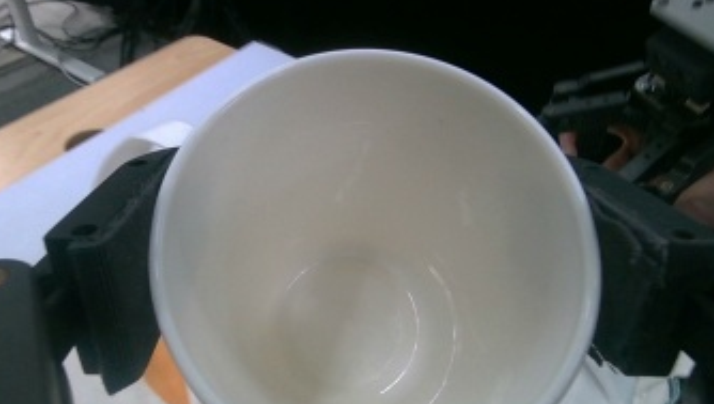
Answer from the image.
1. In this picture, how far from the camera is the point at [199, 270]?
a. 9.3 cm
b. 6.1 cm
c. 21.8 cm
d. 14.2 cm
a.
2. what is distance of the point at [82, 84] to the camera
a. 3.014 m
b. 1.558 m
b.
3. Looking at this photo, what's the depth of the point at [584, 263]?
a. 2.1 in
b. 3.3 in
b.
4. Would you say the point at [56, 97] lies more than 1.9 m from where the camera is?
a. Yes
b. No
b.
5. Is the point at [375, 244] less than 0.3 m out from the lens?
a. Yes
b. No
a.
